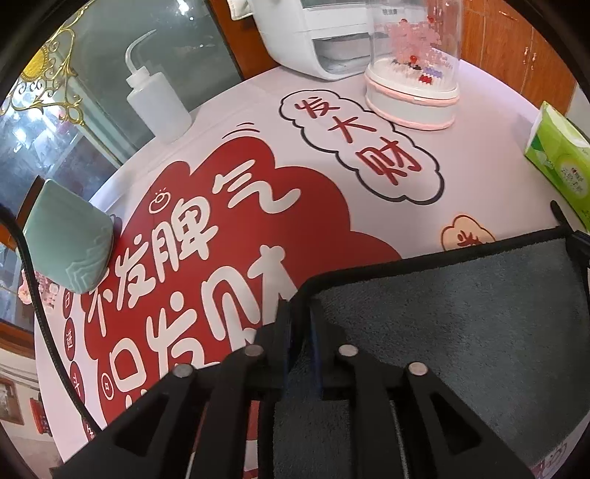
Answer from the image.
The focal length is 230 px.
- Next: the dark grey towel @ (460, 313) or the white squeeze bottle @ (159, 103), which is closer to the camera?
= dark grey towel
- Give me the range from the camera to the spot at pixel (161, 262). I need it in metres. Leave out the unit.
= 0.182
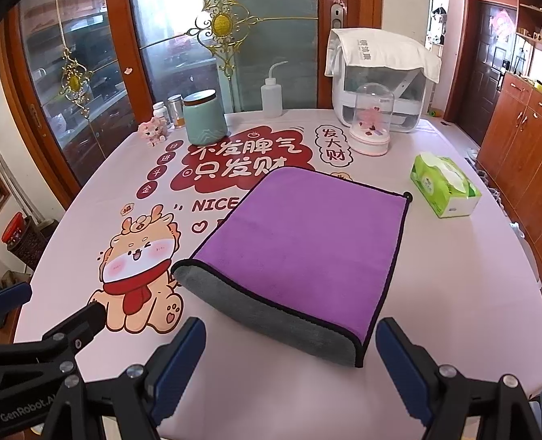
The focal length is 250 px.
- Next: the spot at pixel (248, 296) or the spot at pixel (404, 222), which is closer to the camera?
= spot at pixel (248, 296)
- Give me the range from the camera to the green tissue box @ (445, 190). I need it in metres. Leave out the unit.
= 0.373
